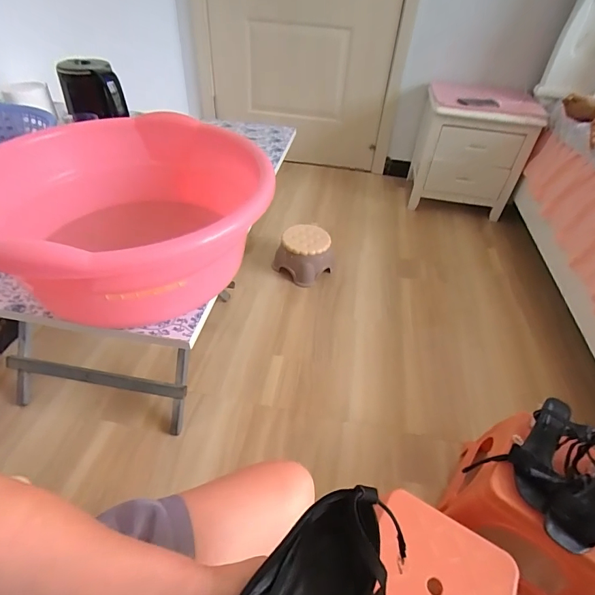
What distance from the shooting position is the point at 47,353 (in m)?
1.18

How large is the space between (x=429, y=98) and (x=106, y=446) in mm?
1924

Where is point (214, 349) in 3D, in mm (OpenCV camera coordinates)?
(-271, 169, 1235)

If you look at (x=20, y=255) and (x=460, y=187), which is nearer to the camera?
(x=20, y=255)

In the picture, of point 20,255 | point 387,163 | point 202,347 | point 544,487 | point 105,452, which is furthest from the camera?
point 387,163

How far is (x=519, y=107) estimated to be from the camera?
1573 mm

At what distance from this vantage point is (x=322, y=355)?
1.20m

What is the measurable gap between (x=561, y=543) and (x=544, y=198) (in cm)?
132.4

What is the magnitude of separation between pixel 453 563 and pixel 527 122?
65.51 inches

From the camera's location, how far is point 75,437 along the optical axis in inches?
40.76

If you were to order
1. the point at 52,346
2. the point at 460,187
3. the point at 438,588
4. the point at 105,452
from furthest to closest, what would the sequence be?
the point at 460,187, the point at 52,346, the point at 105,452, the point at 438,588

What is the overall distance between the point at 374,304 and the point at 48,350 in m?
1.16

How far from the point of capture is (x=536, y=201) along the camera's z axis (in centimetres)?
159.1

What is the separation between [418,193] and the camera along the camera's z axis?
1.87 meters

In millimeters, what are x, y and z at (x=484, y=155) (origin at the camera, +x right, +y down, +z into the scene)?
(825, -627, 1681)

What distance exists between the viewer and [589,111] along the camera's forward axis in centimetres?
144.5

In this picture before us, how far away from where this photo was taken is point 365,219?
5.816 feet

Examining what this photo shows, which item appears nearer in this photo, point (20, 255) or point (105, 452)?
point (20, 255)

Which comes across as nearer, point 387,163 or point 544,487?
point 544,487

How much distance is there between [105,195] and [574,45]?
191.2 centimetres

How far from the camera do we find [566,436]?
0.73 meters

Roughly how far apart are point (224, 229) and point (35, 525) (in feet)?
0.96

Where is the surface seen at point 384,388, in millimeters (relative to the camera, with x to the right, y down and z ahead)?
(261, 273, 1143)
